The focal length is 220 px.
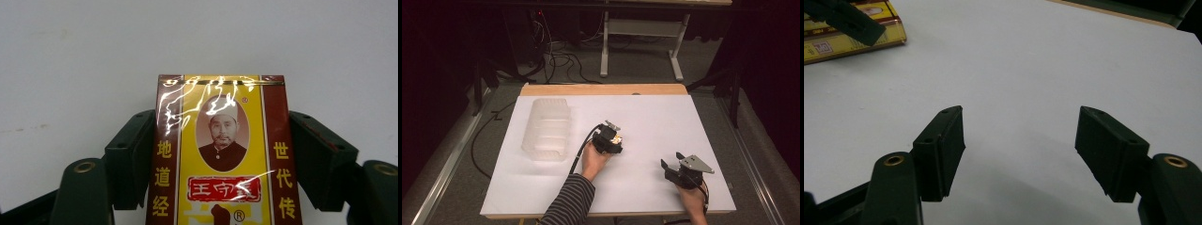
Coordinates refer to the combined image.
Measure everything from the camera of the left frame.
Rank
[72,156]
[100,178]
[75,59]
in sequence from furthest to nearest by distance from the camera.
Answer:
[75,59] → [72,156] → [100,178]

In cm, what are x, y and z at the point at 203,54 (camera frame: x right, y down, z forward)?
(0.3, -3.8, 14.0)

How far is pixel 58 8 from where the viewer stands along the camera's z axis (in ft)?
0.534

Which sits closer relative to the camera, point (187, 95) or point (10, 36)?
point (187, 95)

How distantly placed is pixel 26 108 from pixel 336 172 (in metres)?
0.163

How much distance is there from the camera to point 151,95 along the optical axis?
0.131m

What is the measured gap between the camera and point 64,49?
148 millimetres

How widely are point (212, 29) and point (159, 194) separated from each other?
0.379 ft

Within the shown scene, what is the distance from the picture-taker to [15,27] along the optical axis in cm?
15.7

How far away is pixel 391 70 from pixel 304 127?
99 mm

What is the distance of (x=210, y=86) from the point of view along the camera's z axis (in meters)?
0.087

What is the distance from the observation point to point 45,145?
122mm

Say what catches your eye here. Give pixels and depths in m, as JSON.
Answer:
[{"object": "white table sheet", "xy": [88, 54], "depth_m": 0.145}]

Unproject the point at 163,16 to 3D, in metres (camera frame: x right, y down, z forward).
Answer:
(-0.026, -0.070, 0.155)

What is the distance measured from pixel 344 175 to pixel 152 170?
62mm

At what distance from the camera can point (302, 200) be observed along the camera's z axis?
0.096 m

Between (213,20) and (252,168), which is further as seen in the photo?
(213,20)

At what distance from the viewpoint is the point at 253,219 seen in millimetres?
70
